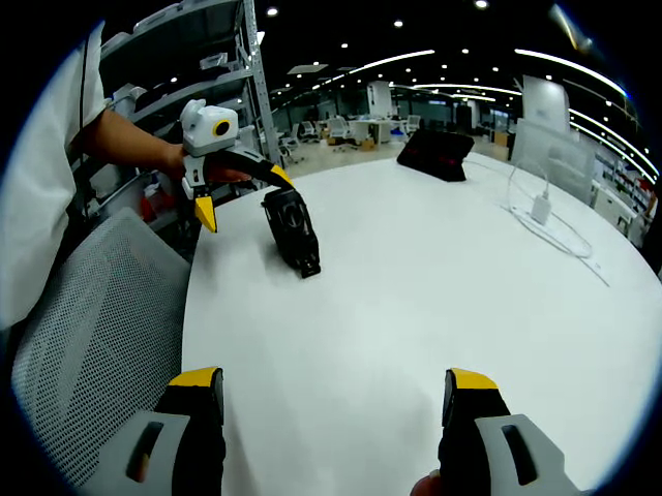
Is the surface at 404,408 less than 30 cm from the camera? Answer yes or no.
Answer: yes
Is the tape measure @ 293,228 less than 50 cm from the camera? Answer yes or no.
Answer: yes
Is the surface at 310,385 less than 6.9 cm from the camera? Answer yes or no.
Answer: no
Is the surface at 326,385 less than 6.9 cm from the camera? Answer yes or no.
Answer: no
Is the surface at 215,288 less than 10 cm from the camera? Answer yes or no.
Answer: no
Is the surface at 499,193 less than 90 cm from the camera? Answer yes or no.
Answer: yes
